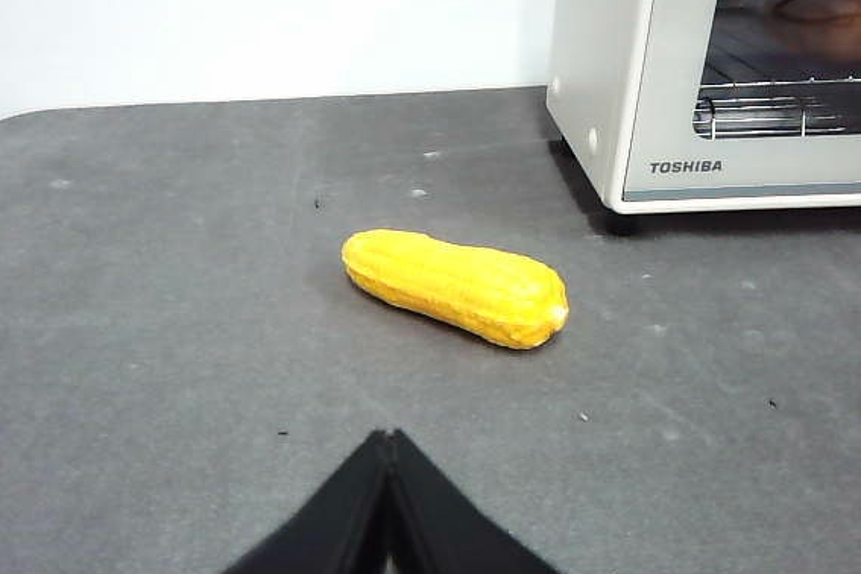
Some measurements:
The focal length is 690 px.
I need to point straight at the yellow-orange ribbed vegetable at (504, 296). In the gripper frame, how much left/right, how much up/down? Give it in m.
0.055 m to the right, 0.036 m down
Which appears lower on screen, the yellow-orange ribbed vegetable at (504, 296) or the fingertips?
the fingertips
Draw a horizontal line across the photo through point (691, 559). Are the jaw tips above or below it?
above
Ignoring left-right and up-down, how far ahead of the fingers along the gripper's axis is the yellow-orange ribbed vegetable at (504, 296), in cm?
20.4 cm
